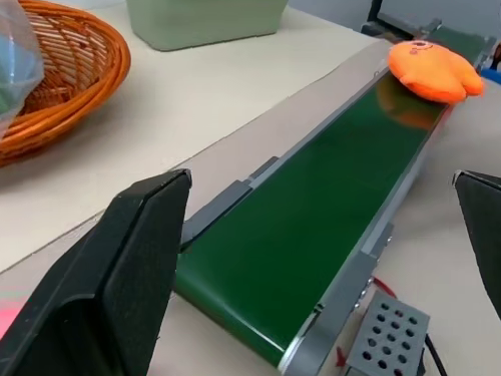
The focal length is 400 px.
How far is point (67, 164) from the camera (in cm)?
35.9
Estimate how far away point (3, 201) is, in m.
0.32
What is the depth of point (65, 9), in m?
0.45
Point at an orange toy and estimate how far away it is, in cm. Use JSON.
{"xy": [435, 69], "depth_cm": 40.7}
